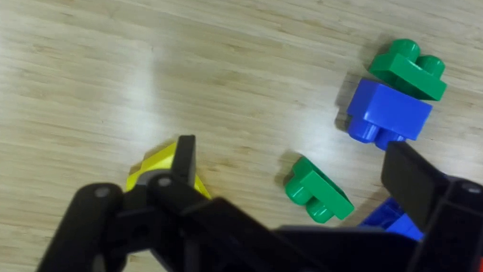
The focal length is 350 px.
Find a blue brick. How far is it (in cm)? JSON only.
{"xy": [388, 114], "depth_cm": 32.7}
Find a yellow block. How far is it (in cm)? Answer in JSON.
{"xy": [160, 157], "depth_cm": 31.4}
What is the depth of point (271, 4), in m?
0.321
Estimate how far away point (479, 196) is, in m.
0.111
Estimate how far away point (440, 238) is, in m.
0.084
